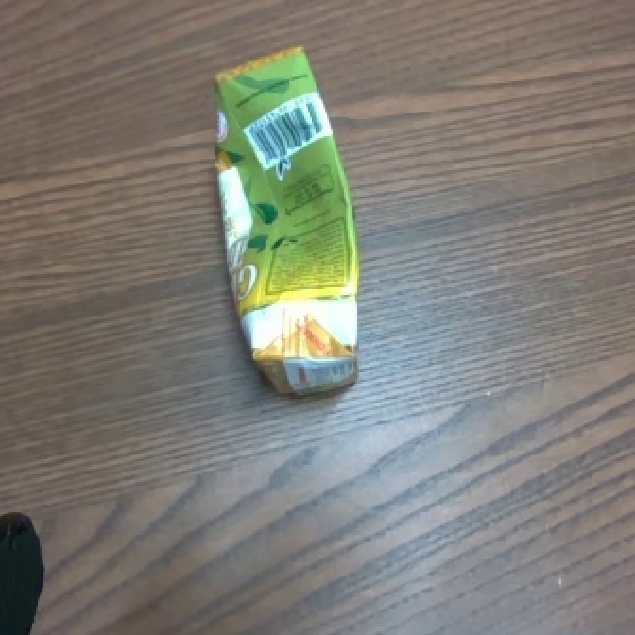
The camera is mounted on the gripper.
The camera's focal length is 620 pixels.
**Would it be wrong to call the green packet at column 284, row 189 the smaller one compared with the barcode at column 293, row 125?
a) yes
b) no**
a

**For the sentence 'the barcode is ___ than the green packet at column 284, row 189', which word would give a correct statement, smaller or bigger?
a) smaller
b) bigger**
a

